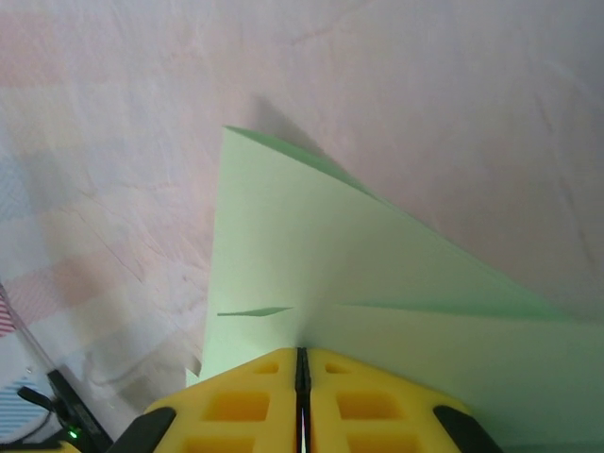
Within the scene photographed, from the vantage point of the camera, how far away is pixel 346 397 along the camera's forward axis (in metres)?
0.068

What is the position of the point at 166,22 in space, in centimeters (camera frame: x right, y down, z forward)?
(-3.1, -4.8, 8.6)

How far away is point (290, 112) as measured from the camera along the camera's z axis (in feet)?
0.233

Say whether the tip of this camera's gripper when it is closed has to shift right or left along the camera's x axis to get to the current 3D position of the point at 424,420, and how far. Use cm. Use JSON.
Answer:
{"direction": "right", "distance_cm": 1.9}

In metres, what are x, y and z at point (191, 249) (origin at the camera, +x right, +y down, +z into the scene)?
(-0.033, 0.007, 0.115)

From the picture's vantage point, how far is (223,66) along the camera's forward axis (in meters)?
0.079

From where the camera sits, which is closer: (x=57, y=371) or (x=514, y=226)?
(x=514, y=226)

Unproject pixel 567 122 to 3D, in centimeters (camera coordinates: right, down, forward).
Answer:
(3.2, -1.3, 4.4)

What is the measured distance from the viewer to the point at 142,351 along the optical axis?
0.181m

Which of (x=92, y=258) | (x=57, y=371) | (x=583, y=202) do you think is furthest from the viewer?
(x=57, y=371)

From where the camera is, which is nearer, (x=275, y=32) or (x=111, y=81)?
(x=275, y=32)

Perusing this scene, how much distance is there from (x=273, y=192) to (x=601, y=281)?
0.057m

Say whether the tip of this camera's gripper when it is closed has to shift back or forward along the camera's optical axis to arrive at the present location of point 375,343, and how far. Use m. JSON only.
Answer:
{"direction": "back", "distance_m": 0.018}

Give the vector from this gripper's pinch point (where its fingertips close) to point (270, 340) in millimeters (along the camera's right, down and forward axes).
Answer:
(-9, -5, 5)

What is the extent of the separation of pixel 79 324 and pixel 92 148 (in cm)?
17.0

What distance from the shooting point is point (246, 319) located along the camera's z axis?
102 millimetres

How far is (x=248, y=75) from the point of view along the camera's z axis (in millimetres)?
75

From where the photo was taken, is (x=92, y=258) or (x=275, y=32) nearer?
(x=275, y=32)

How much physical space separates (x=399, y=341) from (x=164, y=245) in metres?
0.087

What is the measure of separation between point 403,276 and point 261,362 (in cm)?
3.6

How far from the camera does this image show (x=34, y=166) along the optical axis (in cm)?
20.0

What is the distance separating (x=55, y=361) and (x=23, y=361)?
243 mm

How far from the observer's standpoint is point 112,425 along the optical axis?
30.0cm

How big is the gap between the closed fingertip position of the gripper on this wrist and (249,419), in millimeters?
25

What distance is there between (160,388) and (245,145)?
151 millimetres

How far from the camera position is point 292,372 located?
0.075 metres

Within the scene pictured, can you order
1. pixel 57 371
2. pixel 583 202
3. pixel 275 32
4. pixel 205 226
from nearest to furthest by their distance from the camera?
1. pixel 583 202
2. pixel 275 32
3. pixel 205 226
4. pixel 57 371
